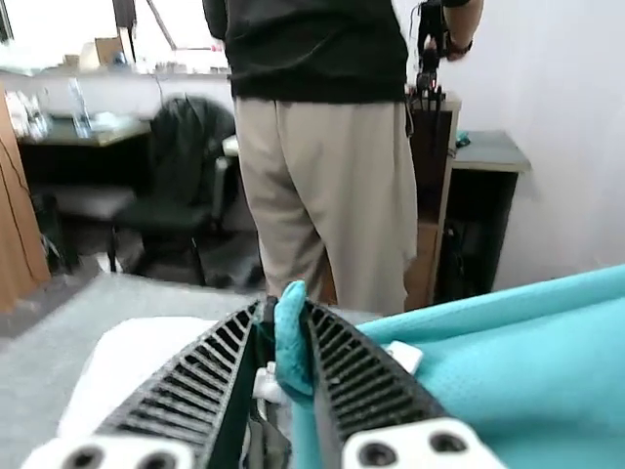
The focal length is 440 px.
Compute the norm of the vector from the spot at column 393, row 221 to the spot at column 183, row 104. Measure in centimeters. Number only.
122.8
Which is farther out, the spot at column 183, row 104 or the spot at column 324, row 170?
spot at column 183, row 104
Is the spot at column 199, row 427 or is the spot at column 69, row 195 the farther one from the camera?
spot at column 69, row 195
